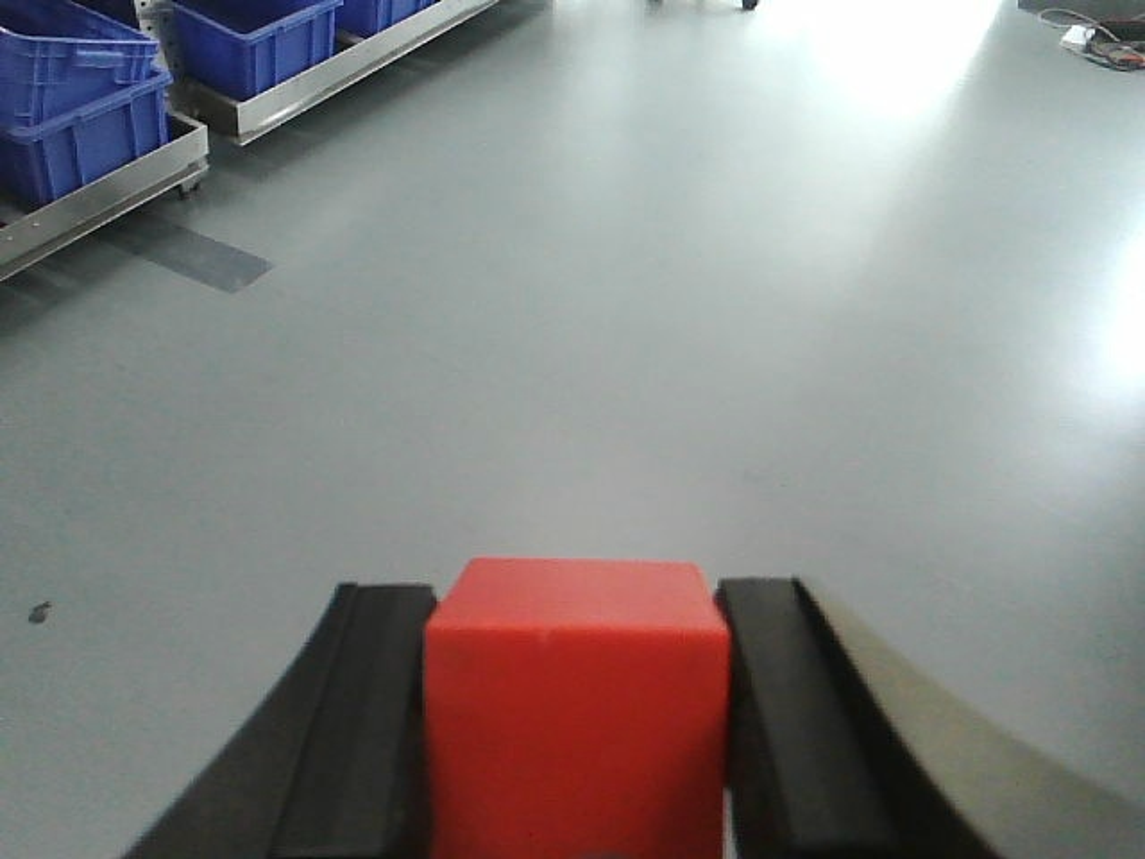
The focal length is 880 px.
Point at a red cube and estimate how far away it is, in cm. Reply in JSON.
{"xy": [578, 671], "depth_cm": 10.2}
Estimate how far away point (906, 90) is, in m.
2.844
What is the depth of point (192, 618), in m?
1.251
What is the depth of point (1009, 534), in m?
1.459
